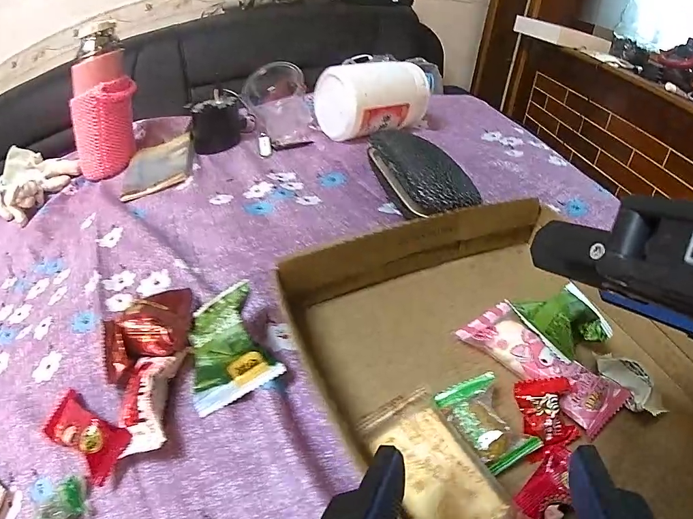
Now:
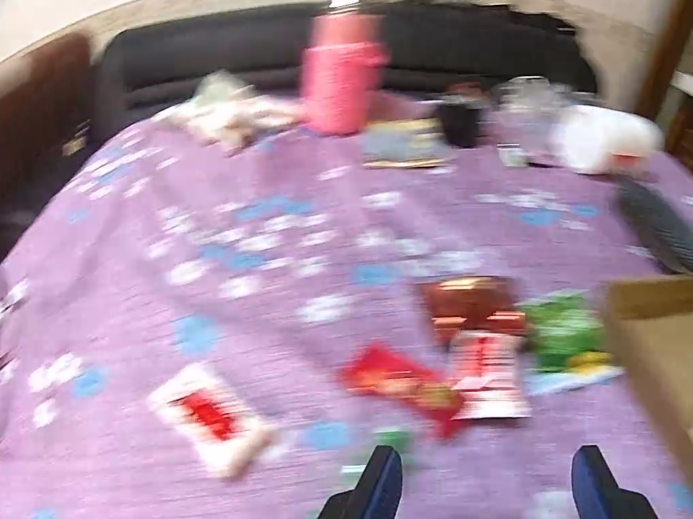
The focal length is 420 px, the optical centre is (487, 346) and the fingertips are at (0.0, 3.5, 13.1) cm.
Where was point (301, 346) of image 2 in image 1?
[28, 409]
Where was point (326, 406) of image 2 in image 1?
[39, 463]
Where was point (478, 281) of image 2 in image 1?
[144, 305]
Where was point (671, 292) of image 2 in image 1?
[384, 248]
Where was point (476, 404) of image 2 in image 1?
[131, 440]
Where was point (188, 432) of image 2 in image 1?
out of view
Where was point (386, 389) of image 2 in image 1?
[65, 440]
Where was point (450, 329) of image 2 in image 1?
[118, 364]
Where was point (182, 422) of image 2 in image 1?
out of view
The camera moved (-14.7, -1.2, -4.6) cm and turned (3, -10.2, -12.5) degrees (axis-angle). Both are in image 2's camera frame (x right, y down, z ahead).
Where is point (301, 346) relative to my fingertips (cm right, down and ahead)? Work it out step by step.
In image 1: (28, 409)
Lens distortion: too large to triangulate
Depth: about 22.5 cm
Right of the camera: about -10.7 cm
Down from the camera: about 0.0 cm
From the fingertips = (right, down, depth) - fingertips = (-10.7, 0.0, 22.5) - (0.0, 3.5, 13.1) = (-10.7, -3.5, 9.4) cm
Is that point where the fingertips would close? no
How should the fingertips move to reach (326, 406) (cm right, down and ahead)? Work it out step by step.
In image 1: (39, 463)
Lens distortion: too large to triangulate
Depth: about 20.7 cm
Right of the camera: about -8.4 cm
Down from the camera: about 3.1 cm
From the fingertips = (right, down, depth) - fingertips = (-8.4, 3.1, 20.7) - (0.0, 3.5, 13.1) = (-8.4, -0.4, 7.6) cm
Is that point where the fingertips would close? no
